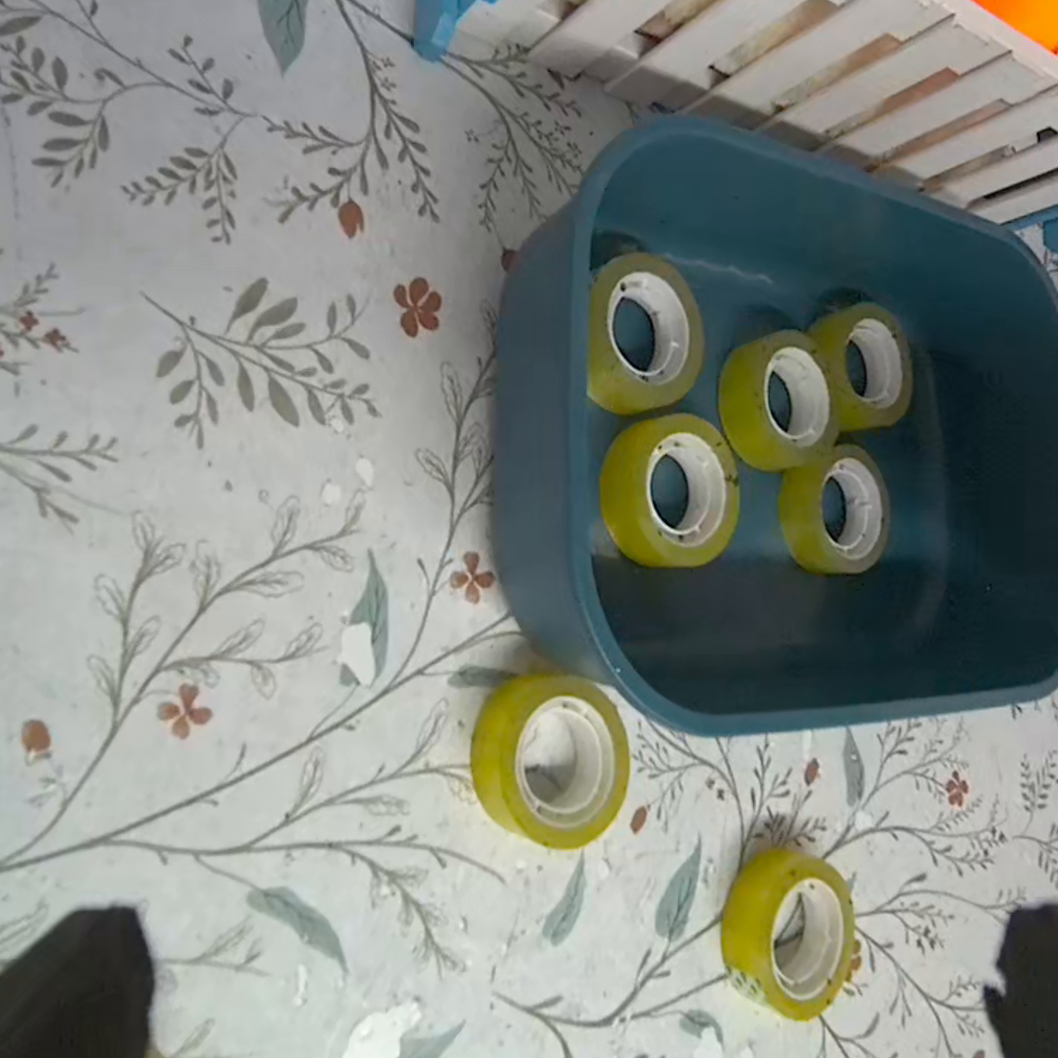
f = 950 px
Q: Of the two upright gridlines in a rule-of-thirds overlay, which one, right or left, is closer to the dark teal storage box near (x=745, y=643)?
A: right
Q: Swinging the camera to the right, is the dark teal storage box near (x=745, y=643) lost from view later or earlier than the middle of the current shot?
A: later
